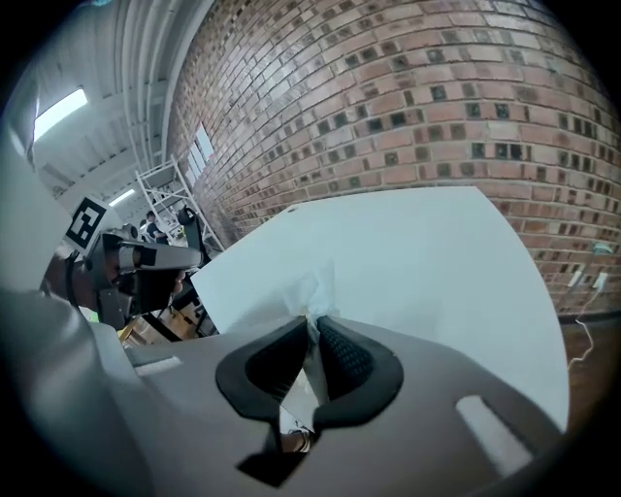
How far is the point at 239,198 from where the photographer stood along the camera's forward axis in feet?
3.564

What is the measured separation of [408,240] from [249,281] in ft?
1.090

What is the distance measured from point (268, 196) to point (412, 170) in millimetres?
782

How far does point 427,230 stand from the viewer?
0.779 ft

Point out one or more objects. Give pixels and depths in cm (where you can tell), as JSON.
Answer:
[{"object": "table", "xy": [427, 262], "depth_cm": 18.3}, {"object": "tissue", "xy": [316, 291]}]

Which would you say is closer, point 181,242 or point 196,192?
point 196,192

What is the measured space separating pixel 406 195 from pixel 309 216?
33.0cm

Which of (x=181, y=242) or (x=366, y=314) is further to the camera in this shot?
(x=181, y=242)

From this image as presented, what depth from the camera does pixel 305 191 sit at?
0.703 m

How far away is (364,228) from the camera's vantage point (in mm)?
325

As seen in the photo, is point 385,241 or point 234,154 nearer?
point 385,241

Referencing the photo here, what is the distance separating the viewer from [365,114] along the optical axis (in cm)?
36.8

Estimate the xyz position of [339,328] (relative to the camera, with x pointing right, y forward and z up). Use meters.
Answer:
(0.017, 0.081, -0.052)

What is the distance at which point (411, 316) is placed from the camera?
0.135 metres

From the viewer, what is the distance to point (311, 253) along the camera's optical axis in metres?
0.314

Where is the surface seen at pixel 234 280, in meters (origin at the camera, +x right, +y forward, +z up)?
(-0.189, 0.324, -0.088)

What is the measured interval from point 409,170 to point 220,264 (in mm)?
694

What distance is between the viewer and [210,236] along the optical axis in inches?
83.29
